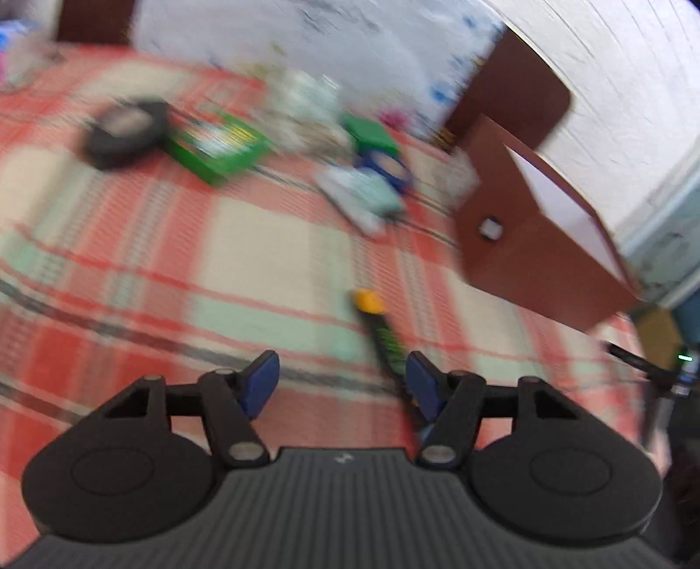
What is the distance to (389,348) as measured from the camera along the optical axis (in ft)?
0.651

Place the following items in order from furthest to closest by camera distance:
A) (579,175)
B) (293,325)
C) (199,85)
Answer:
(579,175), (199,85), (293,325)

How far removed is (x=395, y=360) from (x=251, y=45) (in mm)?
418

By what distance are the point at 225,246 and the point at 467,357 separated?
0.643 ft

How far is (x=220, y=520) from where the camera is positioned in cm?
4.1

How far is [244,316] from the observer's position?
176mm

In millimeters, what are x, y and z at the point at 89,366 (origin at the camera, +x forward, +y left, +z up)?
(118, 120, -41)

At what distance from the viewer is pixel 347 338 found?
0.652 feet

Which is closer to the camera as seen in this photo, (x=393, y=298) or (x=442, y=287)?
(x=393, y=298)

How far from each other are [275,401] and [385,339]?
0.080 metres

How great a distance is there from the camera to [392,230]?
0.285 metres

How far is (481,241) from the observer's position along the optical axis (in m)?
0.294

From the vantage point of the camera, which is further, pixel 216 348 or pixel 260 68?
pixel 260 68

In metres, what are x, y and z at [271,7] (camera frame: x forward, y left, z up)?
(0.298, 0.087, 0.346)

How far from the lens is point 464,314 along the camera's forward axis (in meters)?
0.268

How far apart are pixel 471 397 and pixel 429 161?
0.399 m

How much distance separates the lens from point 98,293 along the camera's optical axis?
0.459 ft

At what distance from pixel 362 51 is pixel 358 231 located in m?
0.286

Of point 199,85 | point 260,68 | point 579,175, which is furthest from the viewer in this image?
point 579,175

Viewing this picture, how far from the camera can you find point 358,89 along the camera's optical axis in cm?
40.6

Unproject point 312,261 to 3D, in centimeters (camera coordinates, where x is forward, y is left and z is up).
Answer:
(22.3, 1.9, 1.4)

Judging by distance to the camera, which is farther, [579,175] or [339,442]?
[579,175]

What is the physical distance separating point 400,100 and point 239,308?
400 millimetres
